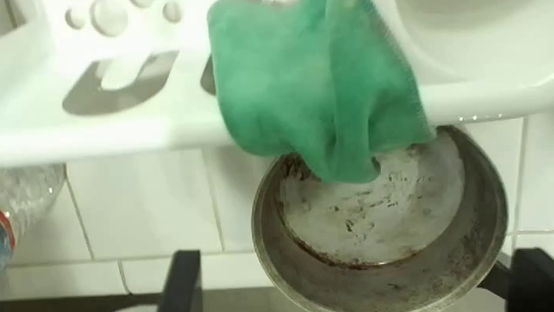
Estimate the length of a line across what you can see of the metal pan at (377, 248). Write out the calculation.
Physical size ≈ 15.8 cm
Edges: (258, 255), (506, 210)
Size in pixels = sqrt((506 - 258)^2 + (255 - 210)^2) = 252 px
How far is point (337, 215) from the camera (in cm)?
41.8
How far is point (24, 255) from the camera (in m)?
0.478
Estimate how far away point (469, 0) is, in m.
0.331
